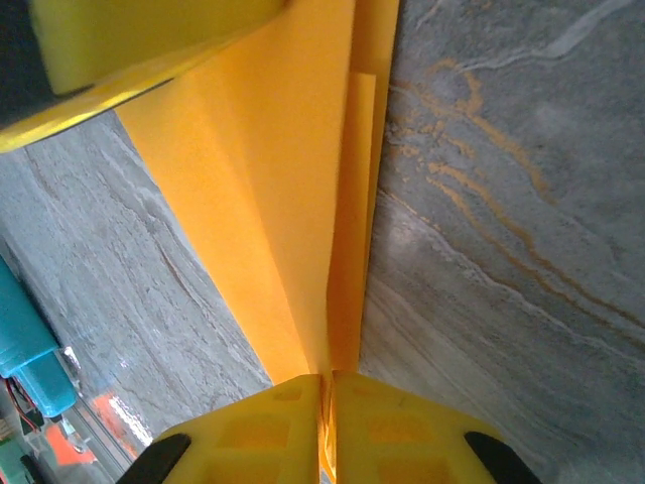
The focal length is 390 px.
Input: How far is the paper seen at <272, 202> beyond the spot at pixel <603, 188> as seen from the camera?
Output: roughly 3.5 cm
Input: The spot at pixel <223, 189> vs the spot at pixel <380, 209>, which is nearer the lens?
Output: the spot at pixel <380, 209>
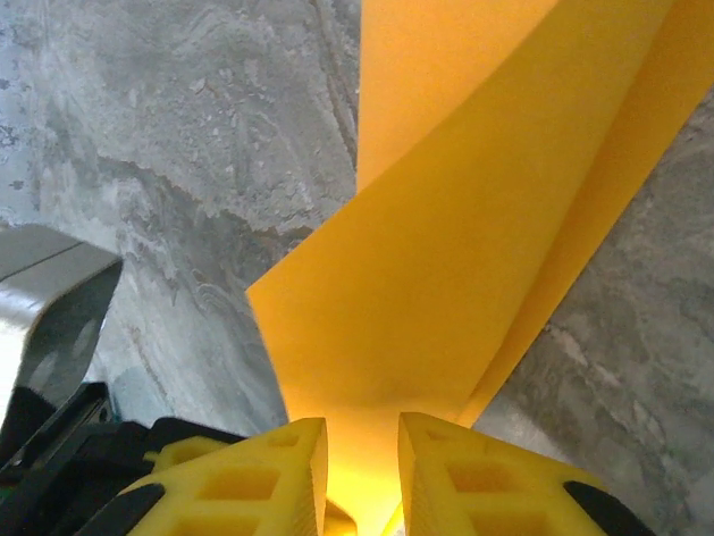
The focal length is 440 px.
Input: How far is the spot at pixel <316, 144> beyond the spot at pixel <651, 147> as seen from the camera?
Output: roughly 6.4 cm
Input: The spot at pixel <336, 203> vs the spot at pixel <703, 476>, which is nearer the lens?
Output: the spot at pixel <703, 476>
